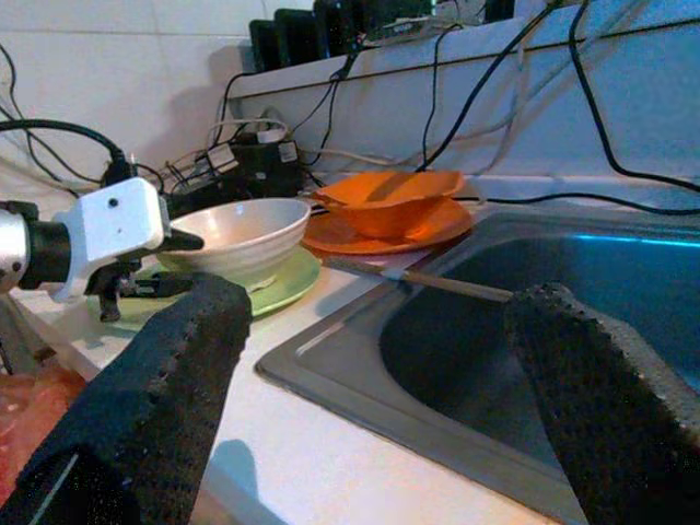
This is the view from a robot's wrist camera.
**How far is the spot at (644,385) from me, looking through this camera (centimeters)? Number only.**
6.3

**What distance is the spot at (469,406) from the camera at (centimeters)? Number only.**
46.8

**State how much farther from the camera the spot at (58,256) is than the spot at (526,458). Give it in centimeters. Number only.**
7.6

